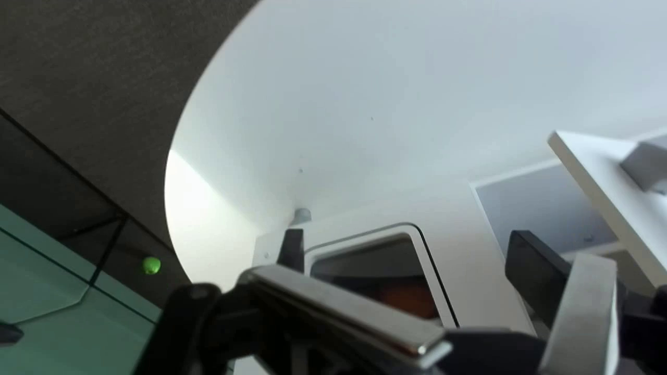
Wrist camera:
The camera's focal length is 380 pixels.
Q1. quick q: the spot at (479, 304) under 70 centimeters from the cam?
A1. Yes

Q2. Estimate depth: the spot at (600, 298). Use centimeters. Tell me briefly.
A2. Depth: 10.0 centimeters.

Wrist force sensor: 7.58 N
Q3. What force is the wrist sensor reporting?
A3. The wrist force sensor reads 7.58 N.

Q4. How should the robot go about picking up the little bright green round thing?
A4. Close the jaws around it slowly and gently, since it could roll away.

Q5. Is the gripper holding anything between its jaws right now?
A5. No, nothing visible

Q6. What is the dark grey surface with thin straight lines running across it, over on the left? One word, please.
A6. Floor

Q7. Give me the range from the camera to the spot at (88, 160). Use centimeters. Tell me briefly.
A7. 143.8 centimeters.

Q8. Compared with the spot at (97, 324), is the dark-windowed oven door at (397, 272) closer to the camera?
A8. Yes

